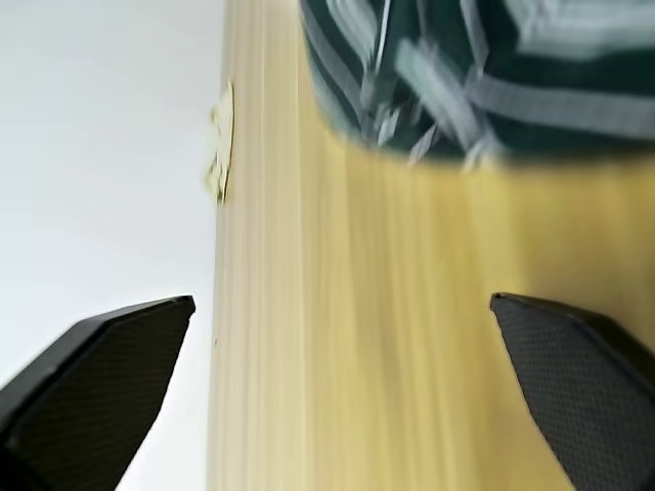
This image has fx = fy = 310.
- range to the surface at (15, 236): 51.7 cm
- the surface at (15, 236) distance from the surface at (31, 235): 2.1 cm
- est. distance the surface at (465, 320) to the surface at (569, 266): 4.0 cm
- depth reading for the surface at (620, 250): 8.6 cm
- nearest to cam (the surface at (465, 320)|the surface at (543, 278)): The surface at (543, 278)
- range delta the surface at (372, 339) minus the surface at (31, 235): -35.8 cm
